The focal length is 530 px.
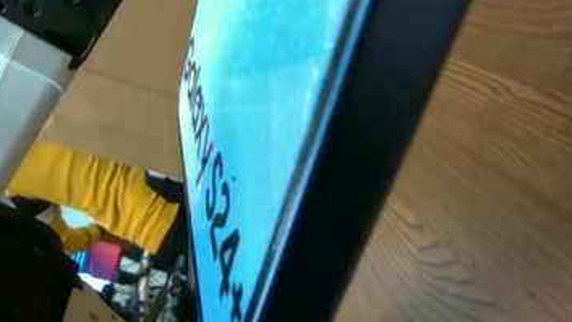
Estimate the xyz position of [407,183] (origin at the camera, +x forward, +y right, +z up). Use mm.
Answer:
(587, 128, -23)

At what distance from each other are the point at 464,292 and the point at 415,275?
0.247 feet

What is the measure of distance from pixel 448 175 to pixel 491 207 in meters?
0.071

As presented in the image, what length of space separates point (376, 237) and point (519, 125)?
224 millimetres

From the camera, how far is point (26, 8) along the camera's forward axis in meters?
0.197

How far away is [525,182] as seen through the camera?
1.400ft

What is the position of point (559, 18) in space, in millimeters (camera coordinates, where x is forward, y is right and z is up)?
(431, 214, 113)

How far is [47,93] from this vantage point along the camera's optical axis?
226 millimetres

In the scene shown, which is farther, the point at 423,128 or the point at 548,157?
the point at 423,128

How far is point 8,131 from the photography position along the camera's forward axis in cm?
23.3

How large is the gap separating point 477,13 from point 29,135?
1.492ft

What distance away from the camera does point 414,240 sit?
54.9 centimetres

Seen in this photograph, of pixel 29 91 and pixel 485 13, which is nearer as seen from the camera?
pixel 29 91

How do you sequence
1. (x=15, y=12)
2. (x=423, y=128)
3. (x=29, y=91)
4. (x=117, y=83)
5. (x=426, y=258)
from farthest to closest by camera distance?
(x=117, y=83), (x=423, y=128), (x=426, y=258), (x=29, y=91), (x=15, y=12)

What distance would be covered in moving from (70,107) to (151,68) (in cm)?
17.3

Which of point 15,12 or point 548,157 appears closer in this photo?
point 15,12

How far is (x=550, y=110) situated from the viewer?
42.0 centimetres

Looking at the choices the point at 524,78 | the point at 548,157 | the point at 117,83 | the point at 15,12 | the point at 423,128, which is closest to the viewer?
the point at 15,12

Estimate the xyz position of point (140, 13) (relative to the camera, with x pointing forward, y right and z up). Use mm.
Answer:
(943, -273, 276)

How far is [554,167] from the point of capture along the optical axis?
0.403 m

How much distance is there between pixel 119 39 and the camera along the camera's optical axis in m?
0.947

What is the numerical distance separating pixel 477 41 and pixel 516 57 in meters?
0.066

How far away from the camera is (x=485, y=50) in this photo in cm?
51.1
